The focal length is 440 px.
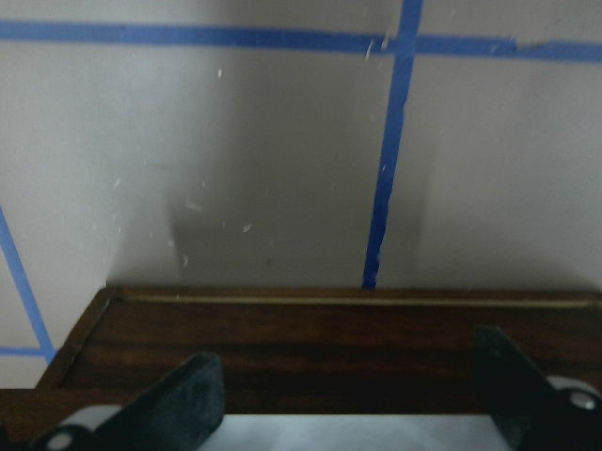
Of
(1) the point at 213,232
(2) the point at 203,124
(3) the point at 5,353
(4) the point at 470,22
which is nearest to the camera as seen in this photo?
(4) the point at 470,22

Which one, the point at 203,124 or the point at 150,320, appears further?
the point at 150,320

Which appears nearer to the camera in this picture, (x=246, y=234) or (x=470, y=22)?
(x=470, y=22)

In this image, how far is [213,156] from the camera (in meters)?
0.26

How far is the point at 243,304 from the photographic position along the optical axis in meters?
0.31

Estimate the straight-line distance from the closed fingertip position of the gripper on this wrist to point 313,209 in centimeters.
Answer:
12.5

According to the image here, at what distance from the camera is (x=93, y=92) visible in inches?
9.43

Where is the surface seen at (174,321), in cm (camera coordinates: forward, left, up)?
(29.2, 8.9, -6.5)

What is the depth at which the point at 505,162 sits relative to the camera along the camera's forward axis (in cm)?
25.8

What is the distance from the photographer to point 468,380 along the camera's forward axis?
10.15 inches

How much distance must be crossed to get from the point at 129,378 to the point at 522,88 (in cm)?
27.3

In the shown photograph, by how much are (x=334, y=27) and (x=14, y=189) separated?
0.21 meters

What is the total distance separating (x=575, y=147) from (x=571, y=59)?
0.168 ft

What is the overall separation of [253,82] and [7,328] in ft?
0.87

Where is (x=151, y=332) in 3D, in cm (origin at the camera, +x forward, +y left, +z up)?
(28.5, 10.2, -7.0)

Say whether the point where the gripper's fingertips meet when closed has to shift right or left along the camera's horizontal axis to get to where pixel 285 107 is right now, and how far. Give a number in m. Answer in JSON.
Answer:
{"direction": "left", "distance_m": 0.024}

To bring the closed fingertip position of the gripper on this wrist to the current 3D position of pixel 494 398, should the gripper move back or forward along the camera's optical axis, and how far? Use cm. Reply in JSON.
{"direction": "back", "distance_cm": 3.5}

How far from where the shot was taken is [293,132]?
9.85 inches

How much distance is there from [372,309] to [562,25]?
199mm

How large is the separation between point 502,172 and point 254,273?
0.558 feet

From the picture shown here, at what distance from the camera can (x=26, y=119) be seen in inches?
9.75

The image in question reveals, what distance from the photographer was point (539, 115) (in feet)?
0.80

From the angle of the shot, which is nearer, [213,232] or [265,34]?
[265,34]

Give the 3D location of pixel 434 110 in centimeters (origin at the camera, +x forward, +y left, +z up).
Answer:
(24.3, -6.9, 6.3)

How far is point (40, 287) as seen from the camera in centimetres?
30.8

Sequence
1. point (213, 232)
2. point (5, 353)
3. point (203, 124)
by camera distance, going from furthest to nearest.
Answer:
point (5, 353) > point (213, 232) > point (203, 124)

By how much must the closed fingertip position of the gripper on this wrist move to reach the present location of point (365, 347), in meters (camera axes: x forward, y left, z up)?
(0.117, -0.024, -0.039)
